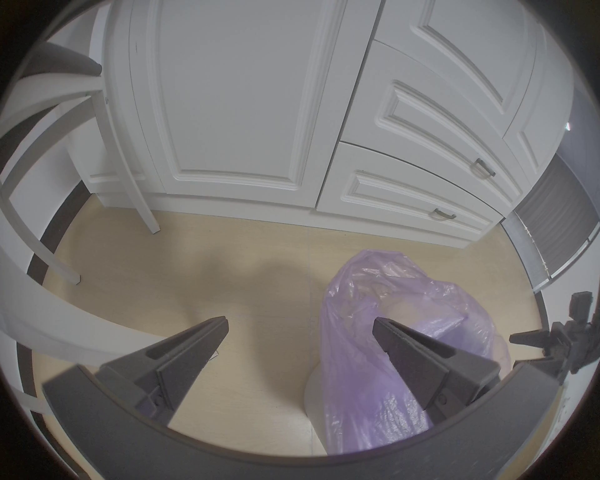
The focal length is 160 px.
pixel [309, 207] depth (from camera) (mm):
403
depth to pixel [226, 98] (mm):
198
pixel [267, 196] observed depth (mm):
372
real distance pixel [267, 196] to pixel [308, 276] (mm):
217
farther from viewpoint pixel [179, 204] vs pixel [435, 253]:
pixel [435, 253]
estimated depth of pixel [308, 276] (mm):
389
